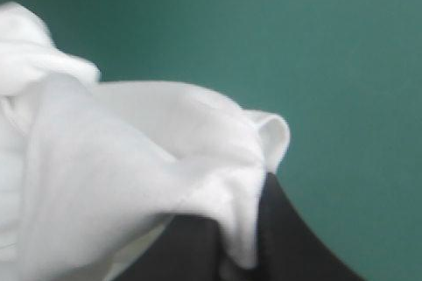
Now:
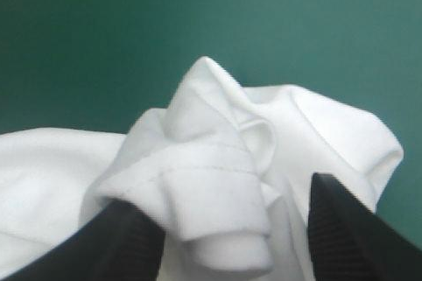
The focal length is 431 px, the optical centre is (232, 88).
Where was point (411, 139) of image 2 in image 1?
[294, 159]
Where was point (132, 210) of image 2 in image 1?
on the gripper
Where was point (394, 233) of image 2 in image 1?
on the gripper
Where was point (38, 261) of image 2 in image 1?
on the gripper
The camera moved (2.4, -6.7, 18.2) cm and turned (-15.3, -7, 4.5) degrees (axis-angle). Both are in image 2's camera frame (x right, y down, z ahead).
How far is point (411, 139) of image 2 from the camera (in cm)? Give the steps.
In image 1: (294, 159)
Lens distortion: small
With the camera's turn undone = (294, 159) rotated by (15.3, 7, -4.5) degrees = (350, 36)
Disparity in y = 36 - 139 = -103 px
Pixels from centre = 36 - 88 = -52 px
Depth = (focal length * move down - pixels from centre * move ahead) / disparity = (431 * (-6.7) - (-52) * 18.2) / (-103) = (-2887.7 - (-946.4)) / (-103) = -1941.3 / (-103) = 18.8 cm
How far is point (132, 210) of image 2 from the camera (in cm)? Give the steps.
In image 1: it moves with the camera, so can't triangulate
Depth by eye ~ 9.4 cm
